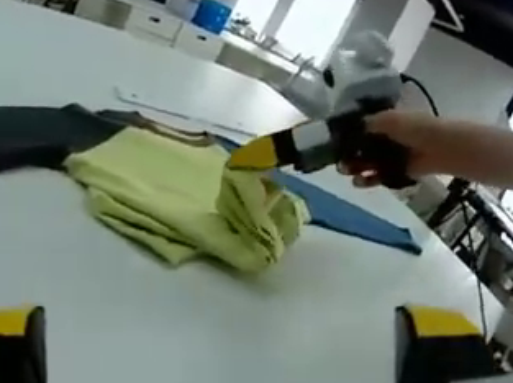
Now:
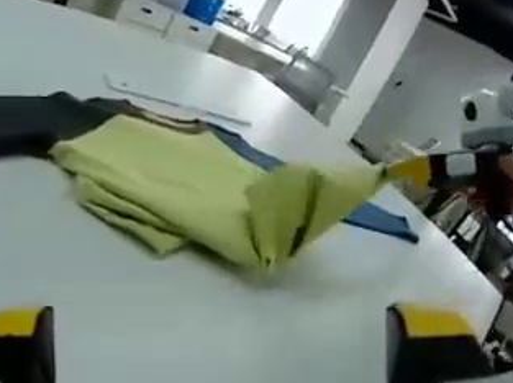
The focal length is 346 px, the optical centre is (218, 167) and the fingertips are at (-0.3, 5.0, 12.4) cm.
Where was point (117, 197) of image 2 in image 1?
[129, 208]
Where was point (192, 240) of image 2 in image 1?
[203, 251]
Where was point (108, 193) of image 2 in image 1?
[121, 205]
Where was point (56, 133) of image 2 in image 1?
[69, 145]
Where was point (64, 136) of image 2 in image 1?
[77, 149]
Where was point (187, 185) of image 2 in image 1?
[195, 196]
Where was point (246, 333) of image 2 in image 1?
[251, 339]
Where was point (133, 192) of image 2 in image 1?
[144, 203]
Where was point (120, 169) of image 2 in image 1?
[131, 181]
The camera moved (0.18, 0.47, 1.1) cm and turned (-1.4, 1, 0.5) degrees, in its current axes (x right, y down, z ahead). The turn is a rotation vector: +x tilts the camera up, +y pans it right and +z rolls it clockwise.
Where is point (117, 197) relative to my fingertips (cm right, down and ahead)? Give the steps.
Match in image 1: (129, 208)
Lens distortion: small
Without the rotation = (129, 208) rotated by (1.4, -1, -0.5) degrees = (123, 200)
Shift in x = 123 - 117 = 6 px, too small to triangulate
Estimated depth ≈ 28.6 cm
Right of the camera ≈ -8.6 cm
Down from the camera ≈ 2.6 cm
Offset = (right, down, depth) - fingertips = (-8.6, 2.6, 28.6) - (-0.3, 5.0, 12.4) = (-8.3, -2.4, 16.2) cm
Between the fingers? no
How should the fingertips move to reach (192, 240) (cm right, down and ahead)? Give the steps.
Match in image 1: (203, 251)
Lens distortion: small
Without the rotation = (203, 251) rotated by (1.4, -1, -0.5) degrees = (198, 242)
Shift in x = 198 - 192 = 6 px, too small to triangulate
Estimated depth ≈ 29.9 cm
Right of the camera ≈ -2.3 cm
Down from the camera ≈ 6.5 cm
Offset = (right, down, depth) - fingertips = (-2.3, 6.5, 29.9) - (-0.3, 5.0, 12.4) = (-2.0, 1.5, 17.5) cm
Between the fingers? no
